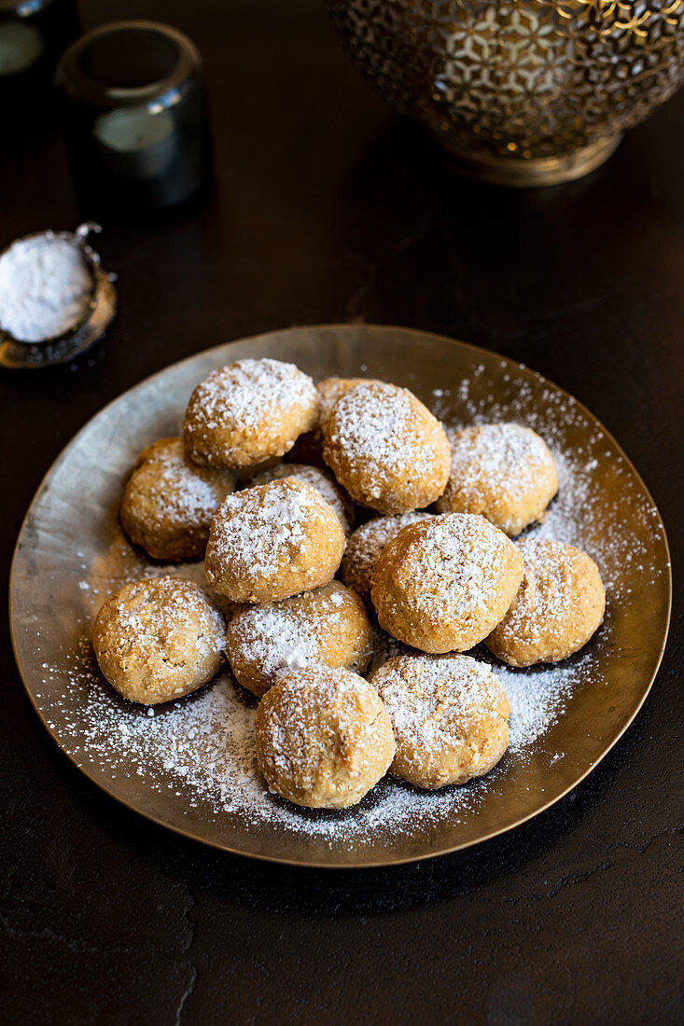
Input: How far does the golden brass plate at pixel (390, 812) lie from the point of view of this shot?
Output: Roughly 46.6 centimeters from the viewpoint.
Input: How far from the golden brass plate at pixel (390, 812) is the round cookie at pixel (446, 582)?
Output: Around 7.7 centimeters, point to point.
Input: depth of the plate of cookies at pixel (339, 597)
Output: It's 49.8 centimeters away.
Input: What's nearer the camera in this picture, the plate rim at pixel (342, 865) or the dark glass candle holder at pixel (133, 116)?
Output: It's the plate rim.
Input: What's the distance from my viewpoint to point (676, 824)?
Output: The depth is 48.8 centimeters.
Input: Which of point (456, 691) and point (500, 297) is at the greater distance from the camera?
Output: That would be point (500, 297).
Input: Depth estimate for the round cookie at pixel (446, 582), please.
Output: Estimated at 47.6 centimeters.
Input: How far does the dark glass candle holder at pixel (133, 116) sit from the plate rim at pixel (342, 865)?
Output: Around 34.2 centimeters, point to point.
